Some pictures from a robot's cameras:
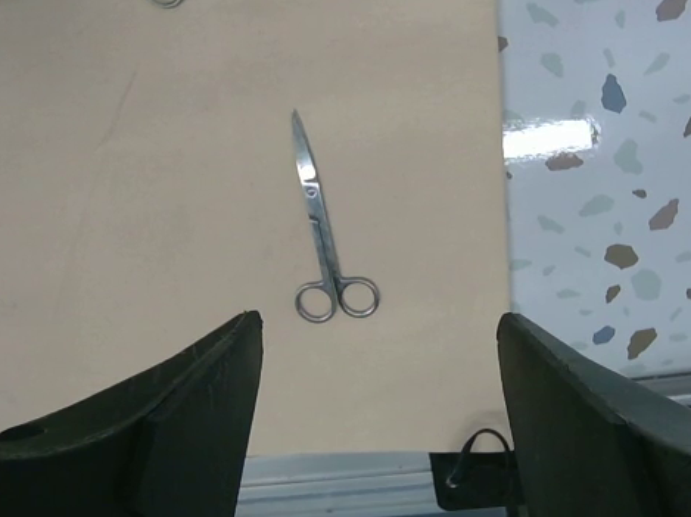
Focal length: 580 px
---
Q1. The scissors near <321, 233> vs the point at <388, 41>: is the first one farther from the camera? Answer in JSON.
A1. {"value": true}

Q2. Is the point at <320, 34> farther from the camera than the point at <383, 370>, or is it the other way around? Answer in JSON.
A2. {"value": "point at <383, 370>"}

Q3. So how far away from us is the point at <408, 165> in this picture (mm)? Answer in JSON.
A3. {"value_mm": 336}

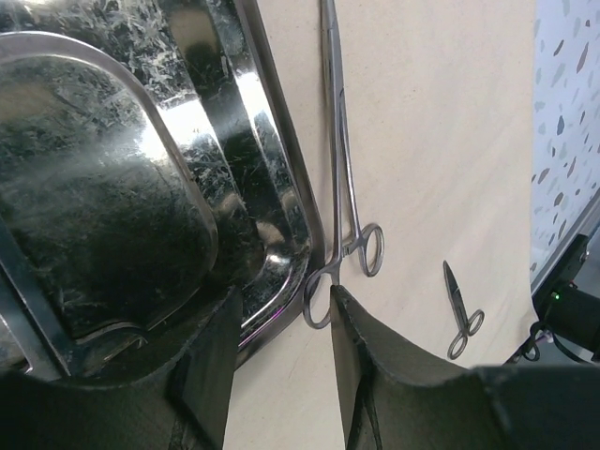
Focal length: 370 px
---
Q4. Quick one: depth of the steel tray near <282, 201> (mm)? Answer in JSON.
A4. {"value_mm": 146}

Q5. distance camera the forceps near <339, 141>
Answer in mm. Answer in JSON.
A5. {"value_mm": 157}

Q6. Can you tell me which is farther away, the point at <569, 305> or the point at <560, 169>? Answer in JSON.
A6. {"value": "point at <569, 305>"}

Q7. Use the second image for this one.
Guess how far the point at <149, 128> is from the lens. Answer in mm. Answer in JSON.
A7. {"value_mm": 107}

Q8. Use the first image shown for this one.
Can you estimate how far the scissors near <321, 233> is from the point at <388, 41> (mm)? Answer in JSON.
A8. {"value_mm": 118}

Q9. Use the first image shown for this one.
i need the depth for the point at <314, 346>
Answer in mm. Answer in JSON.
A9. {"value_mm": 393}

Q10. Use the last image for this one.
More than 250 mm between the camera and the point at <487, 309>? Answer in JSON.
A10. {"value": true}

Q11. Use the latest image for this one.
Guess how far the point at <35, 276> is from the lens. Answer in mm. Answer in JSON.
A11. {"value_mm": 101}

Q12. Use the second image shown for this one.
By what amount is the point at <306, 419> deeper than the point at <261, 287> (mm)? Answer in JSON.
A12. {"value_mm": 62}

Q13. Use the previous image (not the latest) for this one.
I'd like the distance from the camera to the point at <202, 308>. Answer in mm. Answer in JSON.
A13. {"value_mm": 389}

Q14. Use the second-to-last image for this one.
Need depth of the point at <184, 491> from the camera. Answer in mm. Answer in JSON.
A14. {"value_mm": 93}

